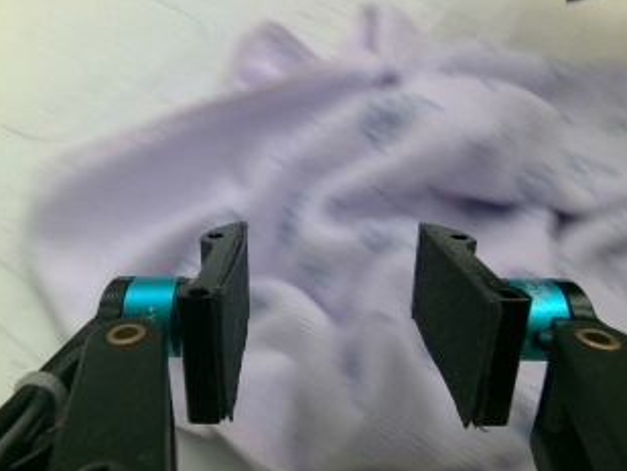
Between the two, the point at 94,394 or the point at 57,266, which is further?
the point at 57,266

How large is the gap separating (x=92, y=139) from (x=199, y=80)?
0.249 ft

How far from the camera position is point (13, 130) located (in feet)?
0.753

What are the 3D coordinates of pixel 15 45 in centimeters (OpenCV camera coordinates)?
(-18.9, -12.0, 26.8)

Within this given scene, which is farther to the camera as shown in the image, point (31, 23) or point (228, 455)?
point (31, 23)

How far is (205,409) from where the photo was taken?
0.076m

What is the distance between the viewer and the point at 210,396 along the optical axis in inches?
2.99

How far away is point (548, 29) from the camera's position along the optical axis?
0.350 metres

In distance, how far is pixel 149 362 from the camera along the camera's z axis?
0.061 meters

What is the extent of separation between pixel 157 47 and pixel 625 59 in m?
0.338

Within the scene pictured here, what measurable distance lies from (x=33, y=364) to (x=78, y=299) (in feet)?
0.096

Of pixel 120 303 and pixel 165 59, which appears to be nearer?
pixel 120 303

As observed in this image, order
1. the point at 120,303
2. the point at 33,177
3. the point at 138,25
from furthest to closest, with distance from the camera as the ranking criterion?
the point at 138,25
the point at 33,177
the point at 120,303

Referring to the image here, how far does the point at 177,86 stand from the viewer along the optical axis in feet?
0.867

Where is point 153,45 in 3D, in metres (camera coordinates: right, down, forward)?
(-0.105, -0.124, 0.283)

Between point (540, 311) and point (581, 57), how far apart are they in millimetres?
329

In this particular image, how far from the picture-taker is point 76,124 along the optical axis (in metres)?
0.237

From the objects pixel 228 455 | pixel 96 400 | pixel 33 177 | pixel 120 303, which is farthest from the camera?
pixel 33 177

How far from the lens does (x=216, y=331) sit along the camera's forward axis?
0.074m

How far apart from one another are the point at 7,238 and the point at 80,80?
114 mm

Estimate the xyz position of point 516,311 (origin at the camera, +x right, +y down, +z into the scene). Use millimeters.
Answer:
(33, 12, 73)

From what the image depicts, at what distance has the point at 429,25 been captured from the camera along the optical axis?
33.3 centimetres

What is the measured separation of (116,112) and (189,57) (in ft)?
0.212
